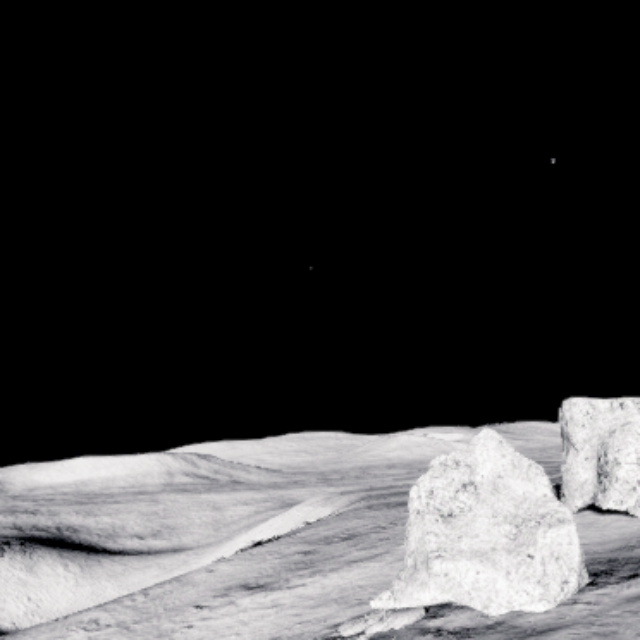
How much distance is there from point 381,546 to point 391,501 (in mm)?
34347

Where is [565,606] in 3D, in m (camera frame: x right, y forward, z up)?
(7.27, 15.17, -8.60)

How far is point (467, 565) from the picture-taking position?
16.5m

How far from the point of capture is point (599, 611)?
46.1ft

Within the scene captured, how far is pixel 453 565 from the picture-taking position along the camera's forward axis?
16803 mm

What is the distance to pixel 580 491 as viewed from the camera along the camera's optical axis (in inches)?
1090

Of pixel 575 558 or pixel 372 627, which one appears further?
pixel 372 627

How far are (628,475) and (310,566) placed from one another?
21270mm

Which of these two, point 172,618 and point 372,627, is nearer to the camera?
point 372,627

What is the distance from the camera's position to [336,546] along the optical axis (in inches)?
1583

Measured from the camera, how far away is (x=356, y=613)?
894 inches

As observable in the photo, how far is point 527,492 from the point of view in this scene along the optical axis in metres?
20.0

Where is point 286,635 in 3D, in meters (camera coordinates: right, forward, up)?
(-1.44, 23.51, -14.33)

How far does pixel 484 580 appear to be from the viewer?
1616 cm

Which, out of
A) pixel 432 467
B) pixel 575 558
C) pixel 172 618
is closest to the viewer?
pixel 575 558

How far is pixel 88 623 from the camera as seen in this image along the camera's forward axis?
37746mm

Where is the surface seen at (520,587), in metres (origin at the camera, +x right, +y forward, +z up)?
(6.14, 15.76, -8.30)

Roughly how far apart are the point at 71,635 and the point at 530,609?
33475mm

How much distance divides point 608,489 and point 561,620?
514 inches

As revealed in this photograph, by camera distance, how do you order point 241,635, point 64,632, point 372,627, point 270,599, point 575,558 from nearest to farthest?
point 575,558
point 372,627
point 241,635
point 270,599
point 64,632

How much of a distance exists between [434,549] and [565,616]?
4.66 meters

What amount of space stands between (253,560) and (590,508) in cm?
2630

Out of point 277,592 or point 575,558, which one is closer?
point 575,558
